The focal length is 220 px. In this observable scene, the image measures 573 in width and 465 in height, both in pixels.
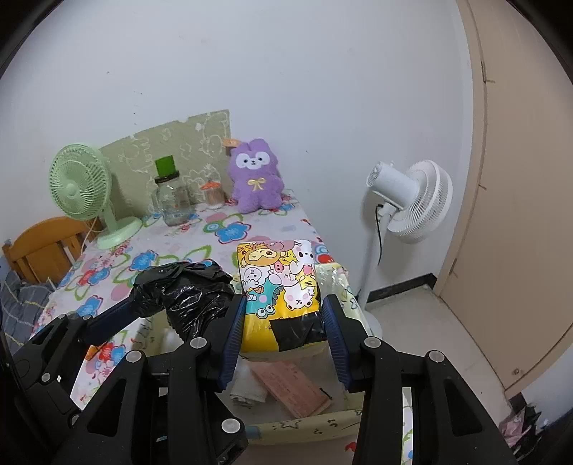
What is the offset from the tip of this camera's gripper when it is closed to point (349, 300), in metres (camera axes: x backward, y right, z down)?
(-0.049, 0.054, 0.010)

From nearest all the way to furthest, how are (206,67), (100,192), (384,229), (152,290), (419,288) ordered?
1. (152,290)
2. (100,192)
3. (206,67)
4. (384,229)
5. (419,288)

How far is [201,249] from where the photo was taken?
1.453ft

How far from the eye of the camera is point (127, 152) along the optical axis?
52.9 centimetres

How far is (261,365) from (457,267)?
3.980 ft

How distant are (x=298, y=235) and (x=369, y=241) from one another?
553mm

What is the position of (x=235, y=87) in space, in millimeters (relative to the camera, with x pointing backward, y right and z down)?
(-508, -142, -460)

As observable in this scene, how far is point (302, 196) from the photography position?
2.415ft

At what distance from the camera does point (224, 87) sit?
50.1 centimetres

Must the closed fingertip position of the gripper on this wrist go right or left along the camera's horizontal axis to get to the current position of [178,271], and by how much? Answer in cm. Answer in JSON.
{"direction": "left", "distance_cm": 6.7}

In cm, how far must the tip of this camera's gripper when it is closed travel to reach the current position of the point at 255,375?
12.1

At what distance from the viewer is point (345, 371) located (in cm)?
7.0

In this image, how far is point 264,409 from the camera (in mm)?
175

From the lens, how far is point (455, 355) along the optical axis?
774 mm

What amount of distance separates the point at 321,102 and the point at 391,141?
298mm

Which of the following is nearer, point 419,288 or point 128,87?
point 128,87

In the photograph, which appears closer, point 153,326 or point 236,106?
point 153,326

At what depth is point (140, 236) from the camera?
527mm

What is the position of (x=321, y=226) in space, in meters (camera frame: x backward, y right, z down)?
(-0.814, 0.138, -0.072)

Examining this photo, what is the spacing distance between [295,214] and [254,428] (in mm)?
485

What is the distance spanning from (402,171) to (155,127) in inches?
34.99

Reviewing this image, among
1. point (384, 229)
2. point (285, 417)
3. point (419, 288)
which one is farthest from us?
point (419, 288)

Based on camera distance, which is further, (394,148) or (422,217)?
(394,148)

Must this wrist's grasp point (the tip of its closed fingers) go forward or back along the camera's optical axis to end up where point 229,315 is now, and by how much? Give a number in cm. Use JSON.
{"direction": "back", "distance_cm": 3.2}

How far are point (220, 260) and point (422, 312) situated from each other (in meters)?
1.170

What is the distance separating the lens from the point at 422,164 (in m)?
0.582

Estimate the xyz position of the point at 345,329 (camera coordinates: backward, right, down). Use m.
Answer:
(-0.086, 0.026, 0.036)
